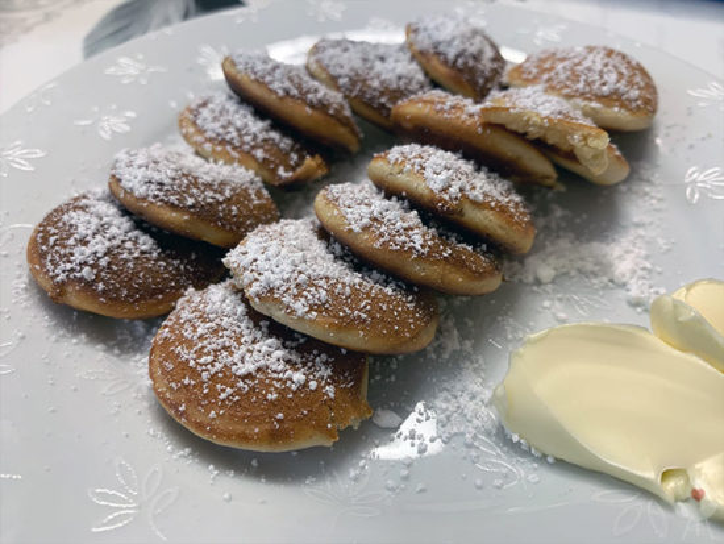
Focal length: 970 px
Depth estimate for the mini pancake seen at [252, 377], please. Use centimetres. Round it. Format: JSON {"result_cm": 20}
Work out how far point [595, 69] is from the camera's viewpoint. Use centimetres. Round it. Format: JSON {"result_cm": 25}
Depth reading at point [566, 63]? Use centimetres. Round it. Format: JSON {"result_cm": 26}
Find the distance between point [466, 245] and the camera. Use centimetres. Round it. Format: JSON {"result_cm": 22}
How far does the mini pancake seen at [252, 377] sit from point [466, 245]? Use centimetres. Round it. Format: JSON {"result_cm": 6}
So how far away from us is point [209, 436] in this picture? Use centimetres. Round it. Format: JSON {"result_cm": 20}
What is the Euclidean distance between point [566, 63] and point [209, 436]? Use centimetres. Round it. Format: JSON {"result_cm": 14}
